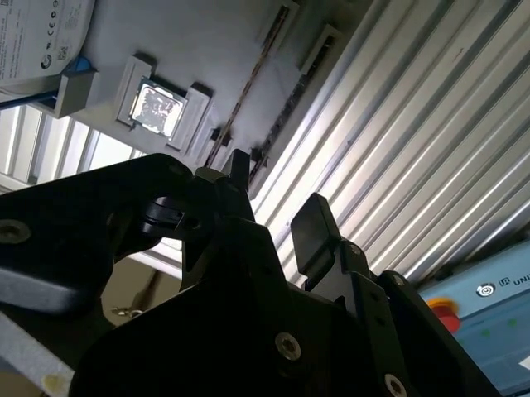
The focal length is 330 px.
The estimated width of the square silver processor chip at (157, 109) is 4 cm.
